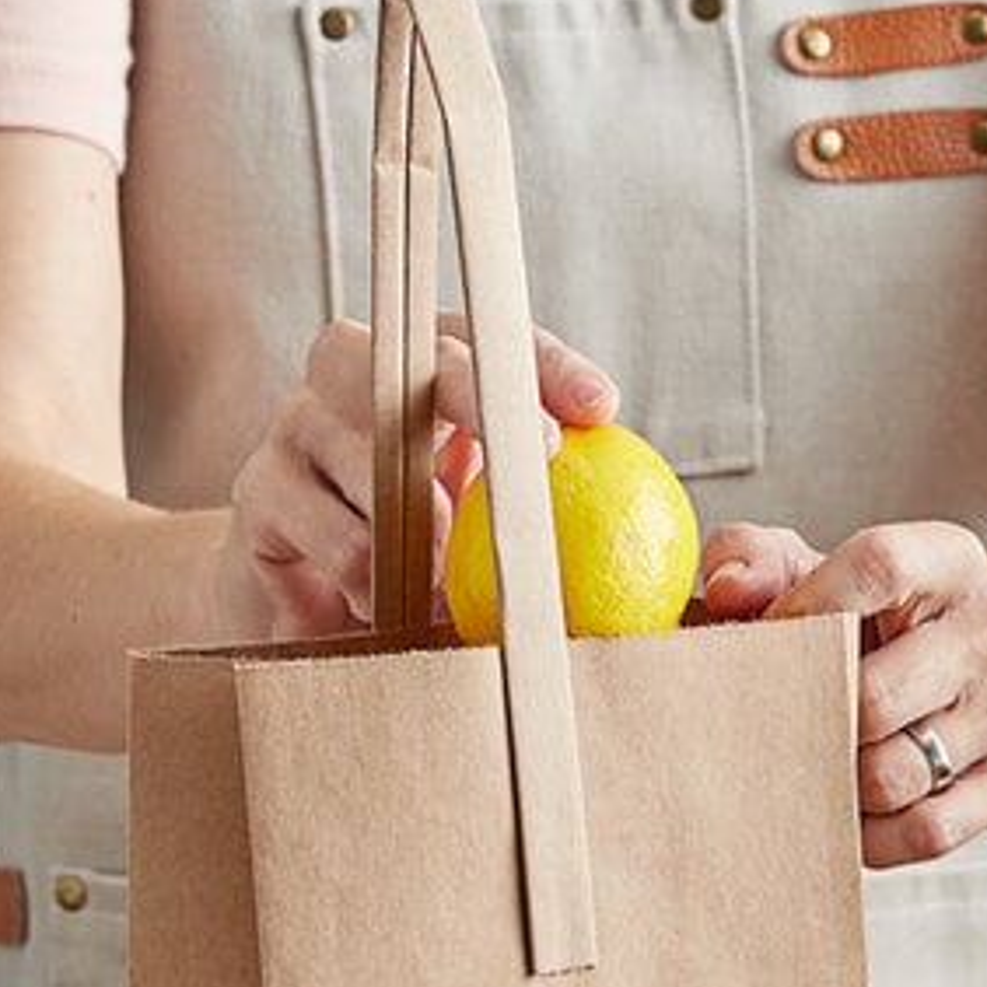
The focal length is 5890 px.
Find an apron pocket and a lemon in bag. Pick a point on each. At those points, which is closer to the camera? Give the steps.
Apron pocket: pixel (596, 194), depth ≈ 193.9 cm
Lemon in bag: pixel (593, 540), depth ≈ 144.0 cm
Compare the depths: 144.0 < 193.9
Closer to the camera: lemon in bag
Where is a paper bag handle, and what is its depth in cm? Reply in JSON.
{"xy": [509, 404], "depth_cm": 137.1}
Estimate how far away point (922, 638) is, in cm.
157.8
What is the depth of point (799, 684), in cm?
143.6
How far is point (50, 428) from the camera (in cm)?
183.1
